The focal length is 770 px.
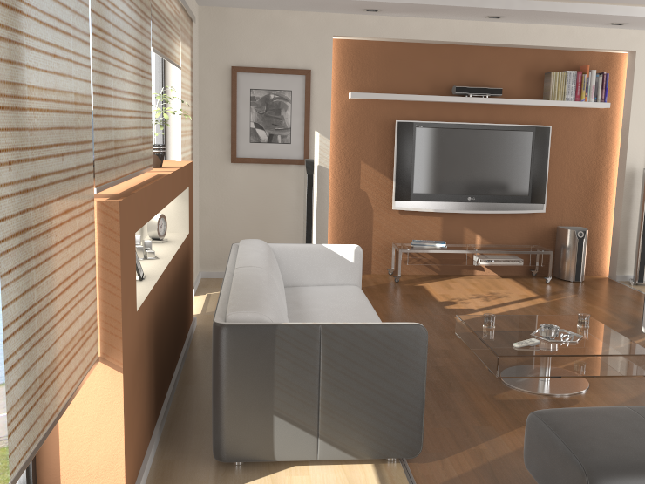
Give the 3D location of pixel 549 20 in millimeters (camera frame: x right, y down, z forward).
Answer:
(2106, -2053, 7111)

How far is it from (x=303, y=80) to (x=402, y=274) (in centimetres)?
218

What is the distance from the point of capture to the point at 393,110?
7.66 metres

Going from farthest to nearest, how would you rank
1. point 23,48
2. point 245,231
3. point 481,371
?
point 245,231
point 481,371
point 23,48

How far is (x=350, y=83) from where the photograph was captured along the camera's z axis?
24.9 feet

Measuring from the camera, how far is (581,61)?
772cm

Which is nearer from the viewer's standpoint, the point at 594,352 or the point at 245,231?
the point at 594,352

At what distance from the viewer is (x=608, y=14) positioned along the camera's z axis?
662 centimetres

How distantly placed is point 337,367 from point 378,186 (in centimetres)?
464

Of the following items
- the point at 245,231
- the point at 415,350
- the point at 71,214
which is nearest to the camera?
the point at 71,214

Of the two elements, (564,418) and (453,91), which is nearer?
(564,418)

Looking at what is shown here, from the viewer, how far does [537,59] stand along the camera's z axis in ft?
25.2

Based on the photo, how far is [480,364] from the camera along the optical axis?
4896mm

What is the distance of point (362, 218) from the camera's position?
25.6 feet

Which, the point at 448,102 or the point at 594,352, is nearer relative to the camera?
the point at 594,352

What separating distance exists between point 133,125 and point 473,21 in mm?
4734

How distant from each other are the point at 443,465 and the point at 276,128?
4541 millimetres

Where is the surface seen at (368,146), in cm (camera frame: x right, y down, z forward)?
(46, -95, 769)

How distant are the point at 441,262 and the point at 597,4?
108 inches

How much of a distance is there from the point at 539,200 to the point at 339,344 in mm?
5100

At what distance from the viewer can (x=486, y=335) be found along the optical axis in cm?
448

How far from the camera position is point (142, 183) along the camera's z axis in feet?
11.4

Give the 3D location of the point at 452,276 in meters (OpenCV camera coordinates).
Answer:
(1.34, 0.35, 7.89)
